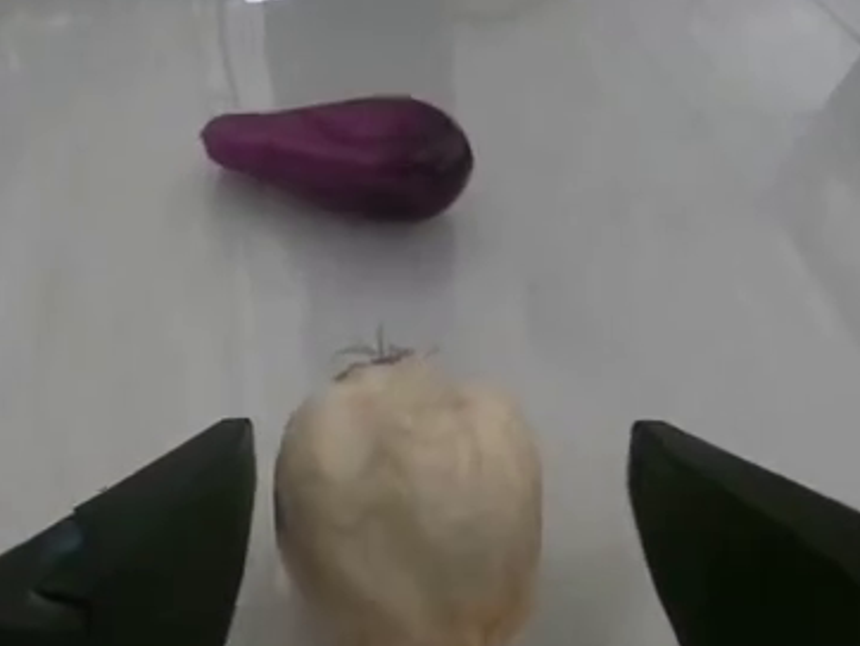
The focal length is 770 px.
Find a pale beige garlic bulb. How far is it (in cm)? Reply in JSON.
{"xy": [407, 480], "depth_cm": 8.7}
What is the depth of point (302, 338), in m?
0.14
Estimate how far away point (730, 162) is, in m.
0.18
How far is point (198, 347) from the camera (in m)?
0.14
